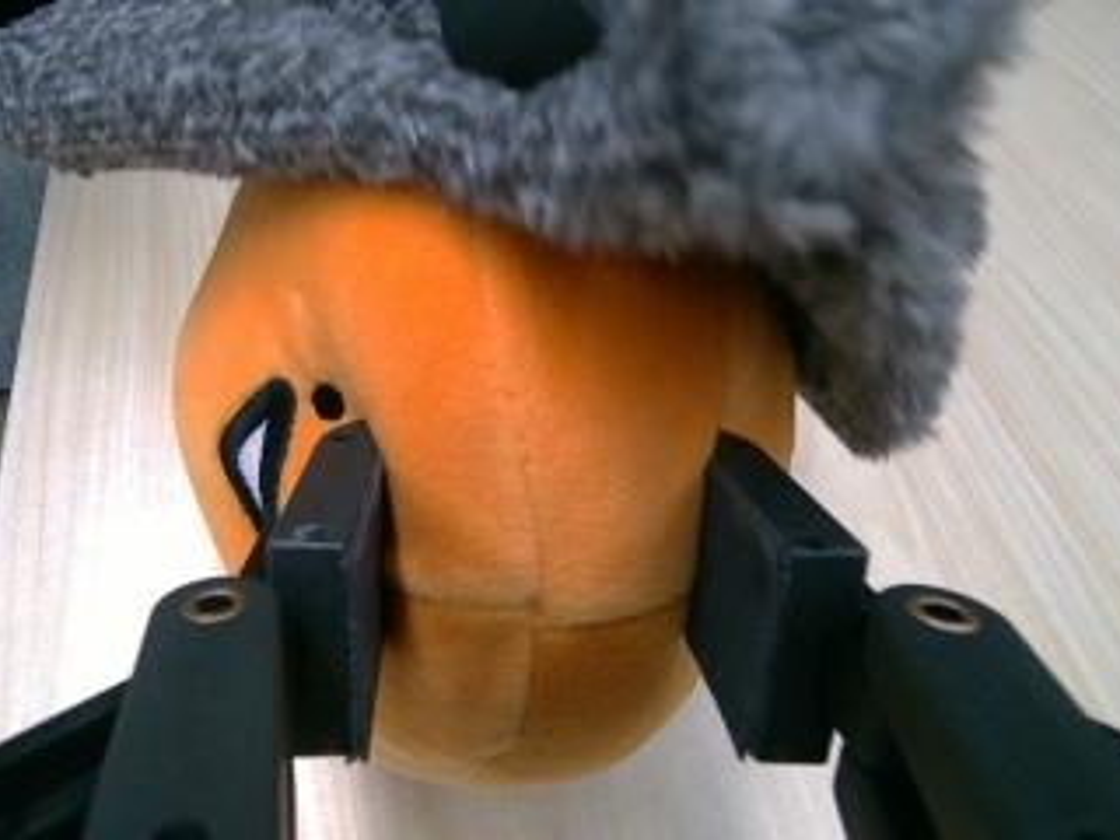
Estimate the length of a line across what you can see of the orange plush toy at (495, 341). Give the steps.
Real span ≈ 8.2 cm
Endpoints: (495, 71), (495, 782)
Span in the image = 782 - 71 = 711 px
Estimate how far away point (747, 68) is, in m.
0.068
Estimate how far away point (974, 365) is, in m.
0.271
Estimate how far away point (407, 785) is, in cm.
17.7
